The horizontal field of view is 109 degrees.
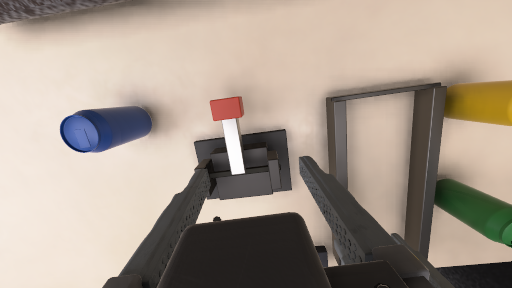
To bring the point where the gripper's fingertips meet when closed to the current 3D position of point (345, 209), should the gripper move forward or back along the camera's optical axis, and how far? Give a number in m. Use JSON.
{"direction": "back", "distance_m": 0.075}

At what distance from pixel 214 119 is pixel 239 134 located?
0.135ft

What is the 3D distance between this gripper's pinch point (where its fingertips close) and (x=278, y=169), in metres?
0.106

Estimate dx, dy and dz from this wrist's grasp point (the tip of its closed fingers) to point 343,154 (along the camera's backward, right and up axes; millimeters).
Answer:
(-145, 149, 7)

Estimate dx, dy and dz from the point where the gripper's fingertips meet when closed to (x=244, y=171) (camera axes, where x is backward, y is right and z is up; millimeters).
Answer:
(-111, -15, -17)

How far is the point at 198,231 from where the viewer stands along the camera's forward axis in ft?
0.148

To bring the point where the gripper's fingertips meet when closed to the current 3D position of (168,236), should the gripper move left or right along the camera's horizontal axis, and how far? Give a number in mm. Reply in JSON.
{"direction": "left", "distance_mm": 41}

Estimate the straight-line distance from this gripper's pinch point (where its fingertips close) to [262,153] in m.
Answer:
0.139

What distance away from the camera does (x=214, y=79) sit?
32.3 cm

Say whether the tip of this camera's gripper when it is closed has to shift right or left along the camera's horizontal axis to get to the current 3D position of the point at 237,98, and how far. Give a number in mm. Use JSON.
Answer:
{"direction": "left", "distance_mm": 22}

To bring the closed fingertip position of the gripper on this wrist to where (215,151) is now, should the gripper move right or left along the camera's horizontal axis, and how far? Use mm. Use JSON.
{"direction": "left", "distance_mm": 67}

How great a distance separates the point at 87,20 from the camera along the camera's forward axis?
0.305m

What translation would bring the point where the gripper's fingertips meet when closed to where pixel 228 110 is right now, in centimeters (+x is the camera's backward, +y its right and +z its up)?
(-8.0, -3.5, 6.9)

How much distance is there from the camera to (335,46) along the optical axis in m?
0.305

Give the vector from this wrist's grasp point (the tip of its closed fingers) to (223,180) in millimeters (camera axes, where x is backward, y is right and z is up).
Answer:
(-152, -54, -38)

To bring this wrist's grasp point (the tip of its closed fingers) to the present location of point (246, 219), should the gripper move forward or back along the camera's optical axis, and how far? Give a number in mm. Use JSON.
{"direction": "back", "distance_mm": 120}

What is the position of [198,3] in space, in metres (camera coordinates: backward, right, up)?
(-0.294, -0.091, 0.223)

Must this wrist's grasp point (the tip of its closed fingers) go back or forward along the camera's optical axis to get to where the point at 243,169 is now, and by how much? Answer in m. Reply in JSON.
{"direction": "forward", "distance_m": 0.110}

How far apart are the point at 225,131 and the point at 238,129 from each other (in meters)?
0.019

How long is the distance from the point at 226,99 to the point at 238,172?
0.108 meters
